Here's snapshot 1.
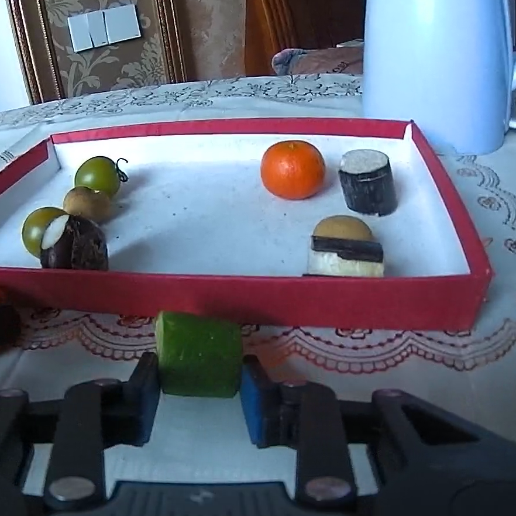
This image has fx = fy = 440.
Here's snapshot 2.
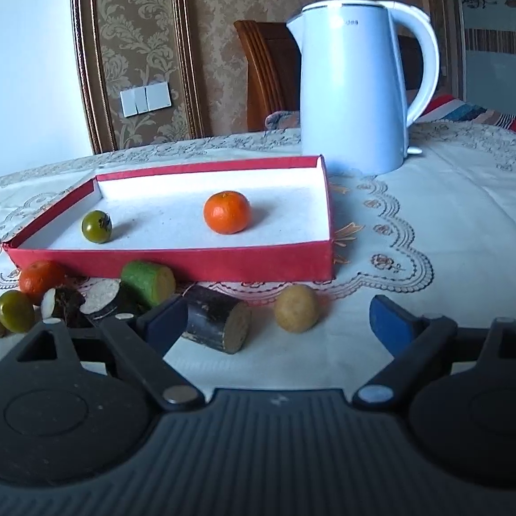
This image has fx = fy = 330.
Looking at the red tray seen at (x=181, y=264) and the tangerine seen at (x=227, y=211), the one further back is the tangerine.
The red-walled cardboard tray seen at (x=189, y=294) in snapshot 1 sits 19.1 cm from the camera.
